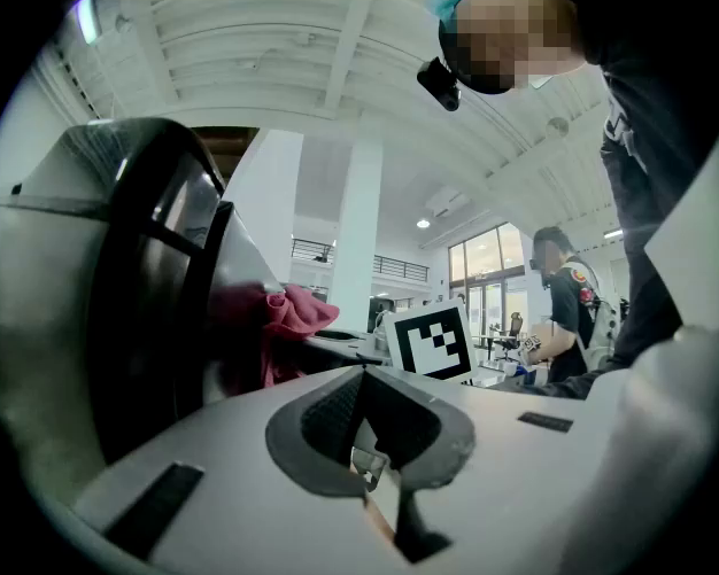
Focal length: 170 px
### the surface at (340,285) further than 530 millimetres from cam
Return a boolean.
true

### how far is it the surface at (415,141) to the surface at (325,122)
approximately 82.3 centimetres

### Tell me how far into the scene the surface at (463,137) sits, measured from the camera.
approximately 121.3 centimetres

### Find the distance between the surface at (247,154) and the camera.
approximately 104.1 centimetres

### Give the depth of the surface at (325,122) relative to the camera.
approximately 108.6 centimetres

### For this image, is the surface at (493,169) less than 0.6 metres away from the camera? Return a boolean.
false

